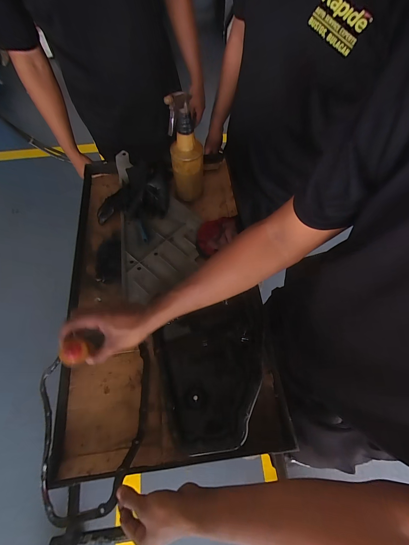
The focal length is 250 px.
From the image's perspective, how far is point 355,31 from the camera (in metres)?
0.430

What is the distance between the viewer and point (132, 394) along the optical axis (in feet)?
1.790

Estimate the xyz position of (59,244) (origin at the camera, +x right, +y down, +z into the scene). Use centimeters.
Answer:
(-121.0, -23.4, 207.9)

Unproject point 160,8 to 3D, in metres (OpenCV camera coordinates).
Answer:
(-0.130, -0.786, 0.742)

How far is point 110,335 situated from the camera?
1.409 feet

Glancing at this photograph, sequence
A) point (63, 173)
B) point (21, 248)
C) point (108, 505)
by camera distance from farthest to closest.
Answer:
point (63, 173), point (21, 248), point (108, 505)

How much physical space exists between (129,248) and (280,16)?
3.066 feet

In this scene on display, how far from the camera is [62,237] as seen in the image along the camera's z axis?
2.091 metres

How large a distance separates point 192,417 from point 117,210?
588 millimetres

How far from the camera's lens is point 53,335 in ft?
6.776

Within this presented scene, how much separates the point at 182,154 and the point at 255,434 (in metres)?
0.653

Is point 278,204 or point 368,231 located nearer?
point 368,231

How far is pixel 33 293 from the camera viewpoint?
1987mm

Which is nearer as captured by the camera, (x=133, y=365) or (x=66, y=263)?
(x=133, y=365)

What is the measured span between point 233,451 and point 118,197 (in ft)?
2.278

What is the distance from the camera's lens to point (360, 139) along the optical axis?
0.748 ft

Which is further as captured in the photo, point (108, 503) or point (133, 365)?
point (133, 365)

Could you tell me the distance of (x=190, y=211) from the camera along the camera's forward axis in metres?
0.765

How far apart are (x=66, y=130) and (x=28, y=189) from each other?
1443 millimetres

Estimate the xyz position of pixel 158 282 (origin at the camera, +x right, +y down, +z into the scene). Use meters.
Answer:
(-0.115, 0.024, 0.630)

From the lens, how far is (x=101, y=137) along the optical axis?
3.005 feet

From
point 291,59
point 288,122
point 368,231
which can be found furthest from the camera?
point 288,122

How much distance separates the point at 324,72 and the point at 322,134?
14.4cm
